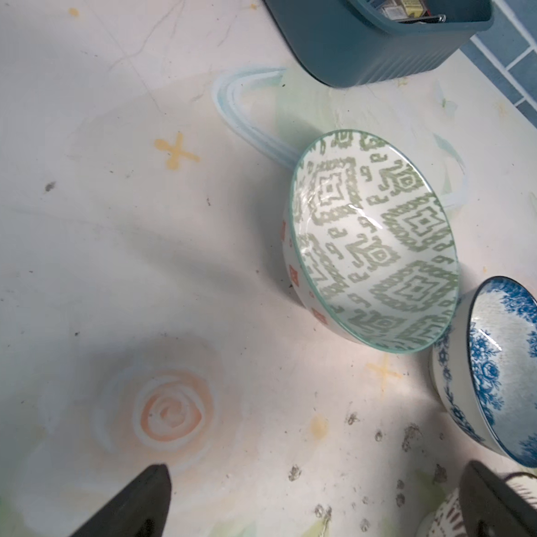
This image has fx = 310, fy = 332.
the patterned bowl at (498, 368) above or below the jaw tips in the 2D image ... above
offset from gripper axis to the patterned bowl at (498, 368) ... right: 14.8 centimeters and down: 7.3 centimeters
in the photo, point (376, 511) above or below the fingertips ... below
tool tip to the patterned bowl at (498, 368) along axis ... 13.0 centimeters
